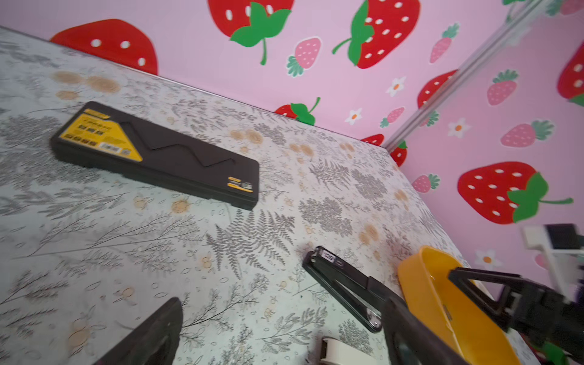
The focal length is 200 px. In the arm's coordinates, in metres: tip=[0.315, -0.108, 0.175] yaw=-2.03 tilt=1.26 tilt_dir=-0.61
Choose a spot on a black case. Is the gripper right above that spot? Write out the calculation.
Black case: at (185, 165)
Where the gripper would land: (208, 359)
Gap right in the picture ≈ -0.087 m
Gap up in the picture ≈ 0.198 m
Picture right, in the arm's axes = (cos(yaw), sin(yaw)) = (cos(-2.03), sin(-2.03)) = (-0.443, -0.896)
Picture up, in the arm's axes = (-sin(yaw), cos(yaw)) = (0.896, -0.443)
Move = gap right × picture right + gap up × picture up = -0.087 × (-0.443, -0.896) + 0.198 × (0.896, -0.443) = (0.216, -0.010) m
Goal = tip + move = (0.315, -0.108) + (0.216, -0.010) = (0.531, -0.118) m
Length of the move = √(0.216² + (-0.010)²) = 0.216 m
Lined up (within 0.02 m)? 0.216 ≥ 0.02, so no
